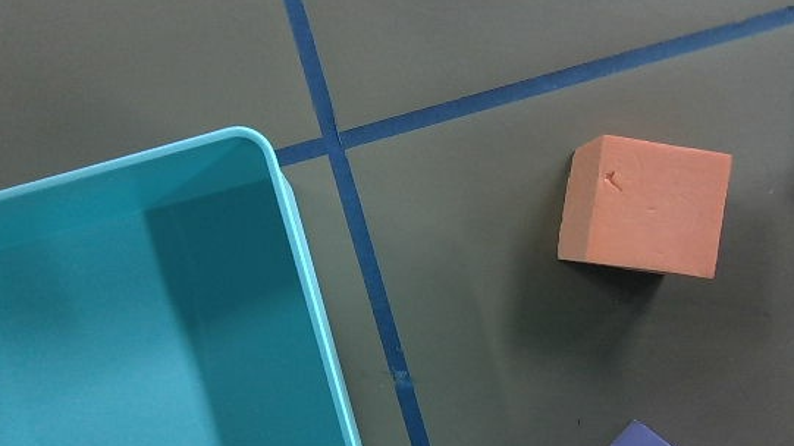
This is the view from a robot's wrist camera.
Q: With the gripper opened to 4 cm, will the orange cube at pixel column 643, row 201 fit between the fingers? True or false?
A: False.
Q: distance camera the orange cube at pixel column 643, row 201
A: 32.1 cm.
